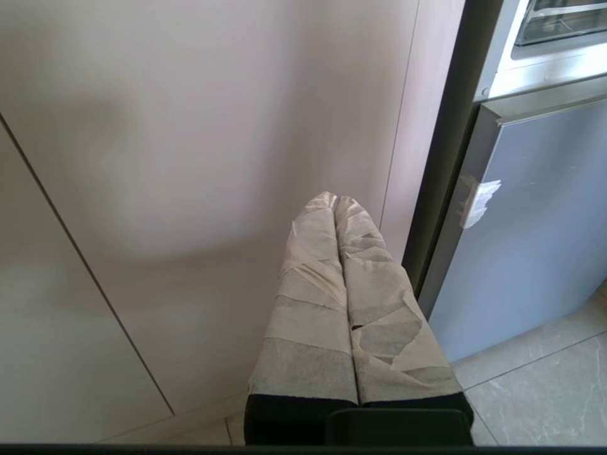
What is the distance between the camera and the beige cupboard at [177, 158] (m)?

0.488 meters

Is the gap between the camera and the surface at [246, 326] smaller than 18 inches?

nope

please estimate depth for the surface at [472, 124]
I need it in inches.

24.2 inches

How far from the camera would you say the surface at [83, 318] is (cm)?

60.3 centimeters

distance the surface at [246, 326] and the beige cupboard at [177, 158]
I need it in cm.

40.4 centimeters

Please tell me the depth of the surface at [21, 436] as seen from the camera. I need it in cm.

73.9 centimeters

